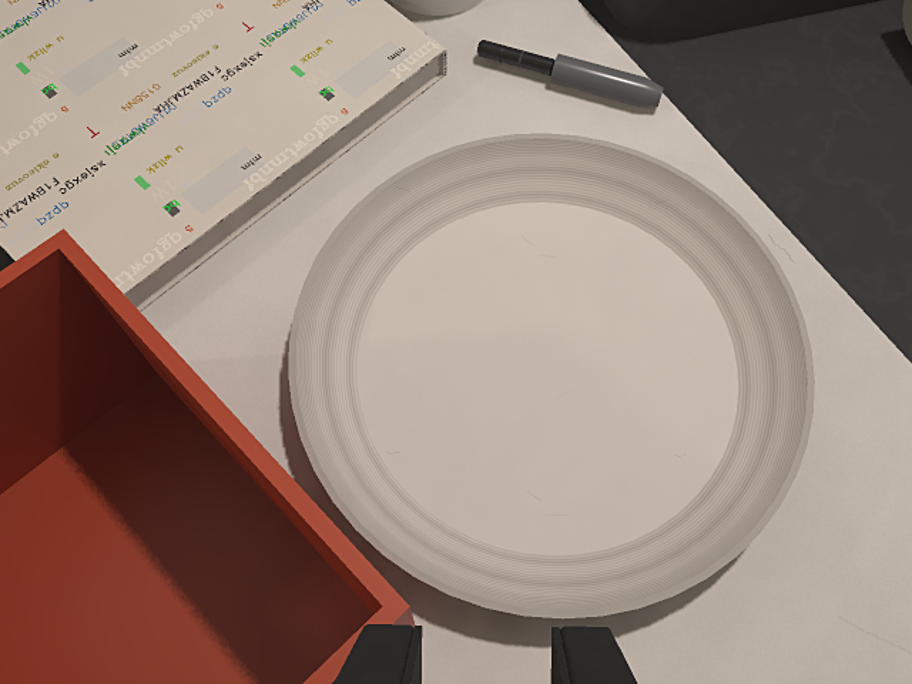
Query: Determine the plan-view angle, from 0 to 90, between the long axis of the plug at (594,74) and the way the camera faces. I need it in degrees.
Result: 72°.
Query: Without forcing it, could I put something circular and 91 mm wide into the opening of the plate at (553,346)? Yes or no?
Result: Yes.
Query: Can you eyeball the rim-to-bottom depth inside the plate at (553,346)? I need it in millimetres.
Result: 13 mm.
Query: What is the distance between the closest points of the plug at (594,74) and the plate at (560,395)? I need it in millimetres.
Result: 33 mm.
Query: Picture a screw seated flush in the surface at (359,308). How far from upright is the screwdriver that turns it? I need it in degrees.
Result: 33°.
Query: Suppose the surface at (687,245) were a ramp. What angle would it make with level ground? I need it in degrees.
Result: 33°.
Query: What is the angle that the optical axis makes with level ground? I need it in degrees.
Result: 66°.
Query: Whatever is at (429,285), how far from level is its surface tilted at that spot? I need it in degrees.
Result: 0°.
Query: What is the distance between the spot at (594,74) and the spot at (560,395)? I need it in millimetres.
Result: 126 mm.
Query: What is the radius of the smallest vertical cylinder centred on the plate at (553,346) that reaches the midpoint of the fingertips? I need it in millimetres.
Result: 103 mm.
